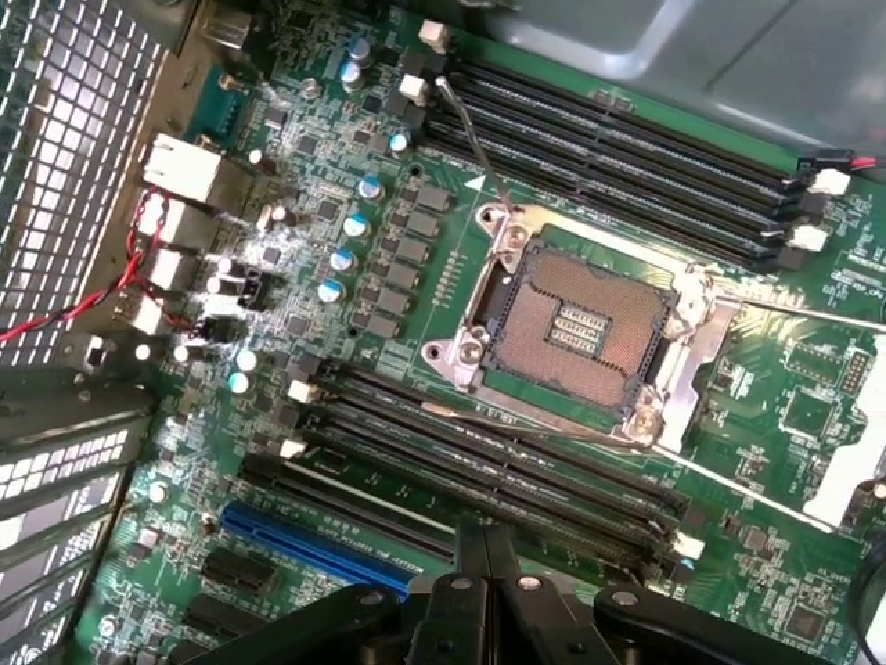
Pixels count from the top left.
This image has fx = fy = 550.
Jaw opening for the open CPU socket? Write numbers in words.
three inches
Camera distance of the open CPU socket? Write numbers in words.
eight inches
